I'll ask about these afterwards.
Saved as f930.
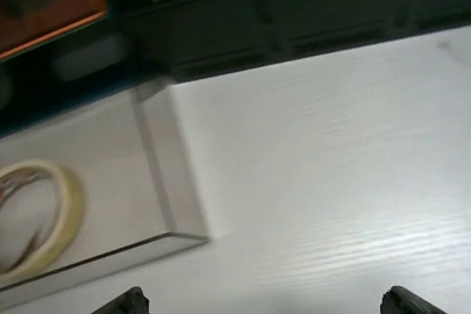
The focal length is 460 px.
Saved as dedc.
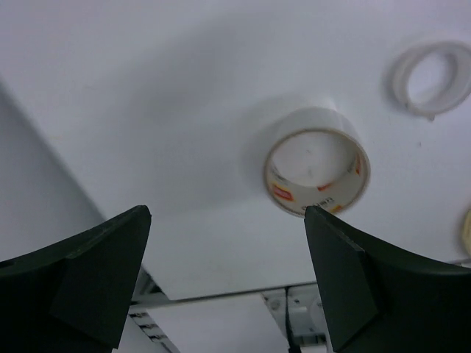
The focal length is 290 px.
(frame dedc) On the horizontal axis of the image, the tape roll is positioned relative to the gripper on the right.
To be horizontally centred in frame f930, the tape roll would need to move right.
